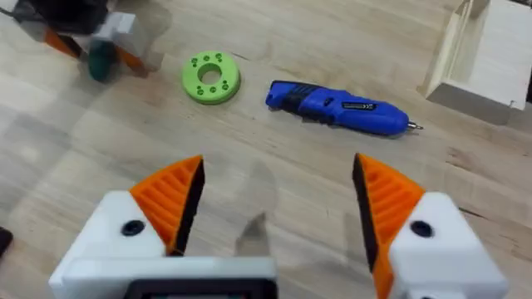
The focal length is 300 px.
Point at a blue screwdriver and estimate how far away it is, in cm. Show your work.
Location: (329, 106)
Edges: (268, 93), (416, 124)
Apparent size = √((416 - 268)² + (124 - 93)²) = 151 px
Actual size ≈ 22.5 cm
Distance = focal length × actual size / apparent size = 300 × 22.5 / 151 = 44.7 cm
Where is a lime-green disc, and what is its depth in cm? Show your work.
Location: (209, 61)
Edges: (182, 77), (239, 77)
Apparent size = 239 - 182 = 57 px
Actual size ≈ 8.8 cm
Distance = focal length × actual size / apparent size = 300 × 8.8 / 57 = 46.3 cm
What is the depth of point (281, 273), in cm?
39.7
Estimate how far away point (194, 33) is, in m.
0.519
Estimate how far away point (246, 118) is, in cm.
46.8
